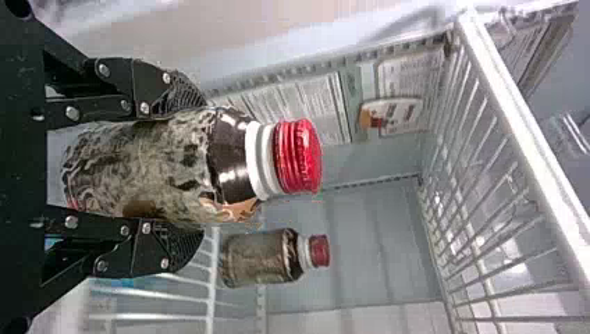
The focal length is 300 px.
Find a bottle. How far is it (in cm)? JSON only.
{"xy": [269, 256], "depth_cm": 34.1}
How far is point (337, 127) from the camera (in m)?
0.370
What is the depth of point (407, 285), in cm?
45.6
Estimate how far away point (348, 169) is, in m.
0.468
